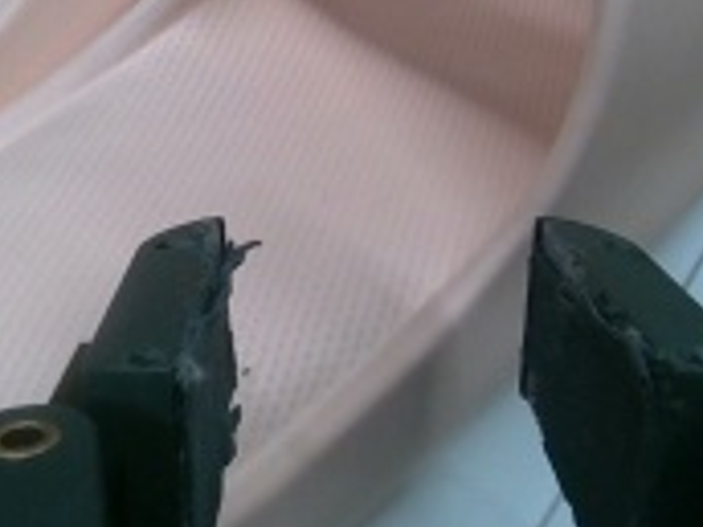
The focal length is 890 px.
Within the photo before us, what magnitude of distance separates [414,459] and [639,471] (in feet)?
0.218

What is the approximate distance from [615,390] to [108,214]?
11.8cm

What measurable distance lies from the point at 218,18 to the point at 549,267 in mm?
128

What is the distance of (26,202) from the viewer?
172mm

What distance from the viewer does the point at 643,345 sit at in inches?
2.99

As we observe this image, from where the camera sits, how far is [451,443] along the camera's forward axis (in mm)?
149

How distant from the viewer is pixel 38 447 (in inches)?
2.68

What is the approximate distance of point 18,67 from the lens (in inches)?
7.35

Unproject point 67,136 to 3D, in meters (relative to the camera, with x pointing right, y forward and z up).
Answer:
(-0.059, 0.180, 0.026)

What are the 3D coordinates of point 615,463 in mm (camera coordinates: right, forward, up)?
(23, 80, -18)

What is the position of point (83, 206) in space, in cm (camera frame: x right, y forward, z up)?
(-5.3, 17.2, 1.1)

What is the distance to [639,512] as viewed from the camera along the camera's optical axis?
0.076 m

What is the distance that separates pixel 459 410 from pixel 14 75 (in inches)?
4.67

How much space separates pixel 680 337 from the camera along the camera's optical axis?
7.6cm

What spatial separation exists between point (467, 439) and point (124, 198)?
3.15 inches

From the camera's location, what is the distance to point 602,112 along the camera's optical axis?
0.375ft

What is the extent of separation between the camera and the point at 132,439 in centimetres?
7.3
